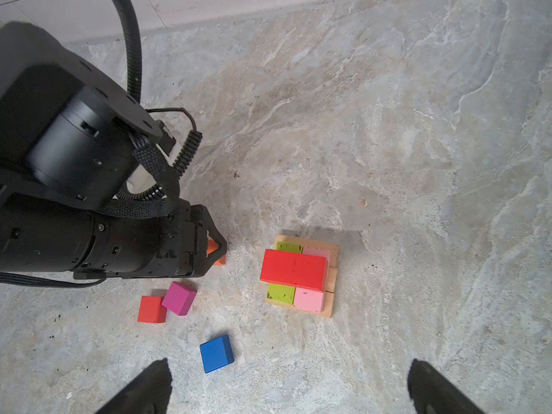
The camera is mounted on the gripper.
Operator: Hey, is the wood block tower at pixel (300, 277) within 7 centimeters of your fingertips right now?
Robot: no
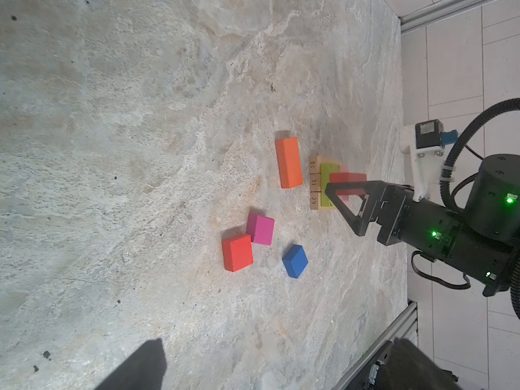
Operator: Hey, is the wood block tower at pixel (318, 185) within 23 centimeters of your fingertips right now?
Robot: no
